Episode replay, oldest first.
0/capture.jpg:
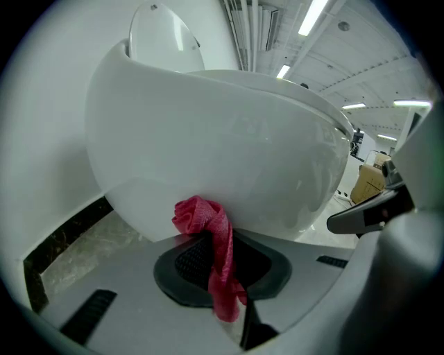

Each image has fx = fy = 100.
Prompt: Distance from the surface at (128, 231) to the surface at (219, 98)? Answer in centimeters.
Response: ~50.3 cm

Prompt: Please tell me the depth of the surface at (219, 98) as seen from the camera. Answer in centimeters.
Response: ~7.4 cm

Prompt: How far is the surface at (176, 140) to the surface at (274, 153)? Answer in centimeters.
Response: ~10.4 cm

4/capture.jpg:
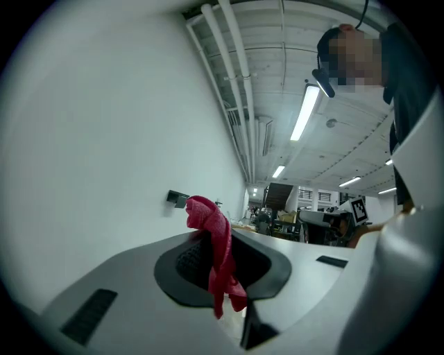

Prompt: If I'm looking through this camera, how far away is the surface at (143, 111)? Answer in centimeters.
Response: ~53.4 cm

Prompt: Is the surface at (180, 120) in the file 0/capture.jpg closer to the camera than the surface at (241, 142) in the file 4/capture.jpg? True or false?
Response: True

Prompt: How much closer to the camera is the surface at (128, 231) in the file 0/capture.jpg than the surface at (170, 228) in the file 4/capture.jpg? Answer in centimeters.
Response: 52.7 cm

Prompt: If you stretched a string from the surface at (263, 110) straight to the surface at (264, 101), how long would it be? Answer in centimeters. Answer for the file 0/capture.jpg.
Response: ~0.7 cm

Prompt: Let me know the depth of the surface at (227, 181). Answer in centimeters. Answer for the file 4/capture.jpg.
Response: ~212.3 cm

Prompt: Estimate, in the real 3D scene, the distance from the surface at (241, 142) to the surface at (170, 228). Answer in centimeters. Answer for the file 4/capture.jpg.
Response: ~231.2 cm

